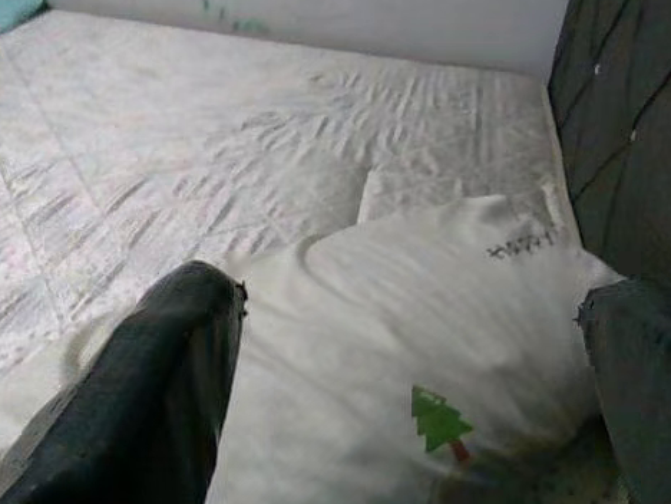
Where in the image do you see a pillow, and how far from the camera (in m)?
395,432, 0.38m
How far is point 172,259 from where the picture was taken? A rough figure will do.
I'd estimate 0.75m.
Tell me which of point 56,6 and point 174,148 sits nearer to the lens.
That's point 174,148.
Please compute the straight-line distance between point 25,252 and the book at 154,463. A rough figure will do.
There isn't a book in this view.
